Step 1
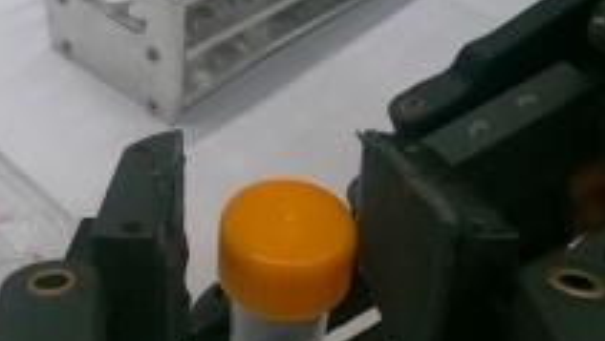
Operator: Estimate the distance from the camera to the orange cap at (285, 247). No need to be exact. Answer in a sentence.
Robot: The range from the camera to the orange cap at (285, 247) is 9 cm.
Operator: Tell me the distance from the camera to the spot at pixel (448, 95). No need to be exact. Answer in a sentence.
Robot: The spot at pixel (448, 95) sits 13 cm from the camera.
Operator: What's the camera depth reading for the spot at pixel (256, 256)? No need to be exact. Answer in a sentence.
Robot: The camera is separated from the spot at pixel (256, 256) by 9 cm.
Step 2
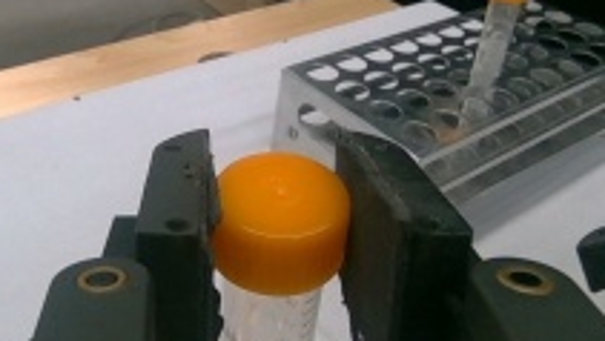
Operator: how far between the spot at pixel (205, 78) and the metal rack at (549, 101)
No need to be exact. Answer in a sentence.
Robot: The Euclidean distance from the spot at pixel (205, 78) to the metal rack at (549, 101) measures 24 cm.
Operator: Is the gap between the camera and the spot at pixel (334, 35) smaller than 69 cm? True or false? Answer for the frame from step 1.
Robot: True.
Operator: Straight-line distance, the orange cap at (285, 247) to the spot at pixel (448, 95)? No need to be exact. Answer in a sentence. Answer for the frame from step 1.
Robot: distance from the orange cap at (285, 247) to the spot at pixel (448, 95) is roughly 6 cm
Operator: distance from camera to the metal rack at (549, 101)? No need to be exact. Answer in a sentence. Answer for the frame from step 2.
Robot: The camera sees the metal rack at (549, 101) at a depth of 38 cm.
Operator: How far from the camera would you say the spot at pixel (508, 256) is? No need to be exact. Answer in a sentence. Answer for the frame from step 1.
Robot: By my estimate, the spot at pixel (508, 256) is 7 cm from the camera.
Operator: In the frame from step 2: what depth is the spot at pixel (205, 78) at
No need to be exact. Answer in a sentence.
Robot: The distance between the lens and the spot at pixel (205, 78) is 48 cm.
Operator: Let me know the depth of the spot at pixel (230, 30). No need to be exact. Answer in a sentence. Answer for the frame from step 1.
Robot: The z-distance from the camera to the spot at pixel (230, 30) is 31 cm.
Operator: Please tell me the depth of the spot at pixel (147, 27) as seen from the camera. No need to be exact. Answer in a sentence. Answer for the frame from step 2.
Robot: The spot at pixel (147, 27) appears at a camera distance of 205 cm.
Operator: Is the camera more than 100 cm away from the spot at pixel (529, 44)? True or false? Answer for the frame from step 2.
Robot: False.
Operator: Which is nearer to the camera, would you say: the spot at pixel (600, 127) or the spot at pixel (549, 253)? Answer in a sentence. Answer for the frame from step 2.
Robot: Looking at the spot at pixel (600, 127) and the spot at pixel (549, 253), what sits nearer the lens is the spot at pixel (549, 253).
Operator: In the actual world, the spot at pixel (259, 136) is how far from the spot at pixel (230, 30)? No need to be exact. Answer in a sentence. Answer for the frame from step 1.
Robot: The direct distance between the spot at pixel (259, 136) and the spot at pixel (230, 30) works out to 5 cm.
